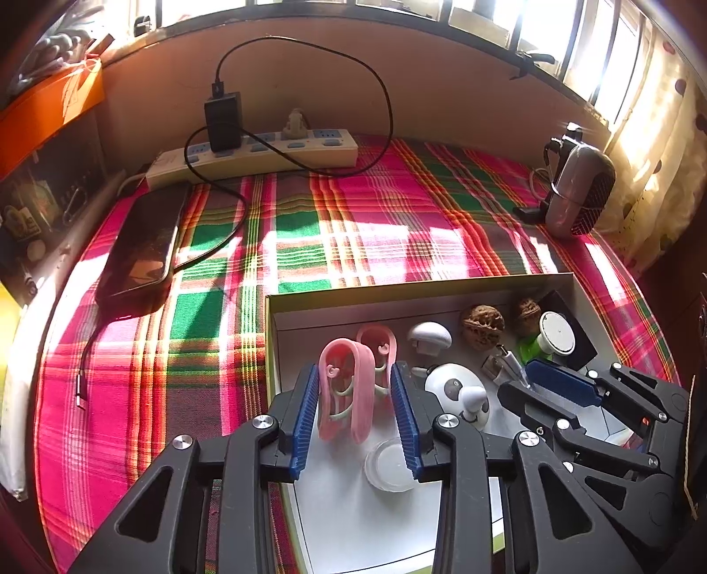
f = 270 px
- true distance point <168, 315> to point <241, 315>: 56 millimeters.
- can see the pink clips: Y.
- point <485, 476> to point <177, 259> straight line: 232 millimeters.
